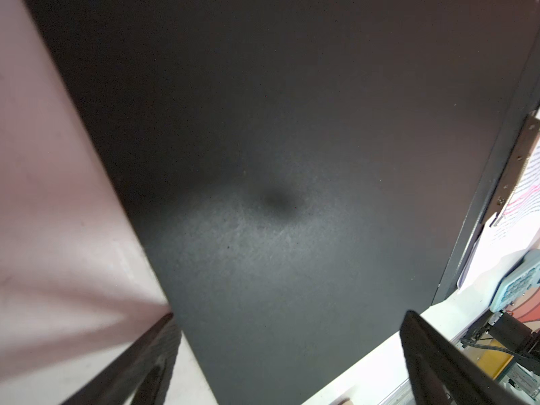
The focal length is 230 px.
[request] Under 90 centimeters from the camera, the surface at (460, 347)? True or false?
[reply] true
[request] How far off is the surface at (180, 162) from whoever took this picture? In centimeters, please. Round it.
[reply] roughly 7 centimeters
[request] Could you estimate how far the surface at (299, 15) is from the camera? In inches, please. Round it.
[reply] roughly 3 inches
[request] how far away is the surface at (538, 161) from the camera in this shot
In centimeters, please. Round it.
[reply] roughly 21 centimeters
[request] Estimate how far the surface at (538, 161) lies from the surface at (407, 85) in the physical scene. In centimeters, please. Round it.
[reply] roughly 24 centimeters
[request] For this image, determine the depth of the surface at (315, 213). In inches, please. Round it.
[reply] roughly 4 inches
